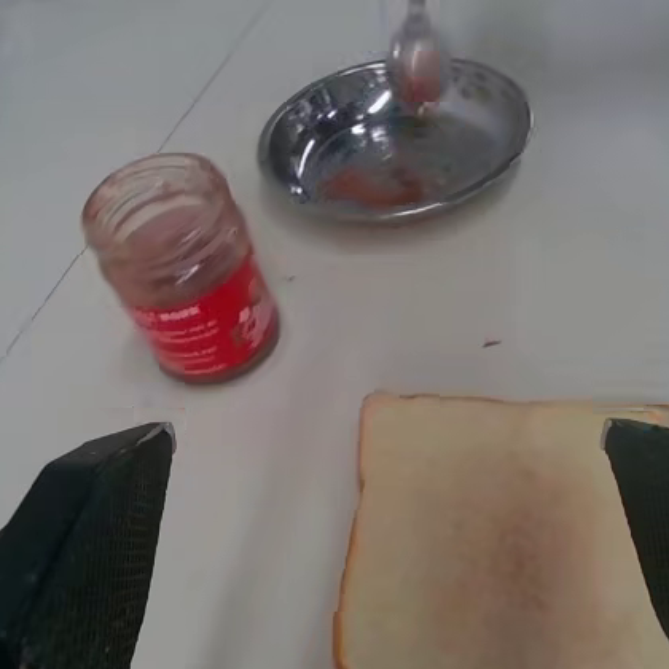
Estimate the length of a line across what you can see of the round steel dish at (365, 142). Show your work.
True span ≈ 13.5 cm
Edge pixels: (259, 146), (527, 136)
Apparent span = sqrt((527 - 259)^2 + (146 - 136)^2) = 268 px
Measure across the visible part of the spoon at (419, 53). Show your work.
True span ≈ 3.1 cm
Edge pixels: (389, 53), (445, 53)
Apparent span = 445 - 389 = 56 px
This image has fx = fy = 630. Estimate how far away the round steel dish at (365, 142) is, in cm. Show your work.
Distance from the camera = focal length * true span / apparent span = 630 * 13.5 / 268 = 31.7 cm
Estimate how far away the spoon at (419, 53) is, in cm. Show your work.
Distance from the camera = focal length * true span / apparent span = 630 * 3.1 / 56 = 34.9 cm
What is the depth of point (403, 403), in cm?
22.7
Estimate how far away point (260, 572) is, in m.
0.209
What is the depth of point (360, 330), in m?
0.267
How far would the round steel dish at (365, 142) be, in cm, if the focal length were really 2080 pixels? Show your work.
Distance from the camera = focal length * true span / apparent span = 2080 * 13.5 / 268 = 104.8 cm
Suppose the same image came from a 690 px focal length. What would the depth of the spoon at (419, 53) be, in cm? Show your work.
Distance from the camera = focal length * true span / apparent span = 690 * 3.1 / 56 = 38.2 cm
